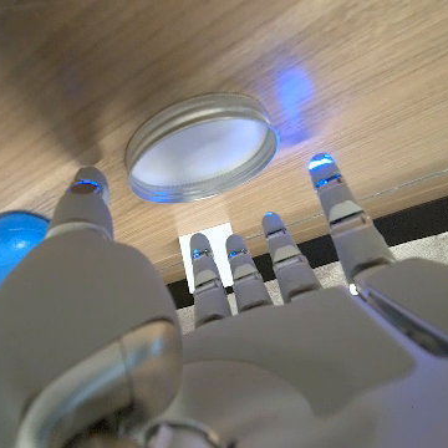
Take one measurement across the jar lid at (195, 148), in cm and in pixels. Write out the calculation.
Physical size ~ 7.7 cm
Endpoints: (127, 171), (269, 124)
Size in the image = sqrt((269 - 127)**2 + (171 - 124)**2) = 150 px
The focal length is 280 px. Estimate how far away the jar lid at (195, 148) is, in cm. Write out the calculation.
Distance = focal length * physical size / size in the image = 280 * 7.7 / 150 = 14.4 cm
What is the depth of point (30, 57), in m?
0.089
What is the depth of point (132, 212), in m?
0.231
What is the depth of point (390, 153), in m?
0.243
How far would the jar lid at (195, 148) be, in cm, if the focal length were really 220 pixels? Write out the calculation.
Distance = focal length * physical size / size in the image = 220 * 7.7 / 150 = 11.3 cm
